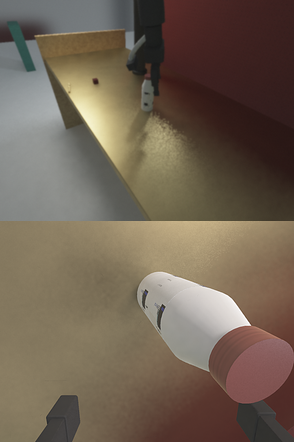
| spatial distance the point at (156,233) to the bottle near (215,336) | 0.137 metres |
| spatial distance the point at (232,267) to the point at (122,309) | 0.130 metres |
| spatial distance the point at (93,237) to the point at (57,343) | 0.111 metres |
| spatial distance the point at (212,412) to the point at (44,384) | 0.244 metres |
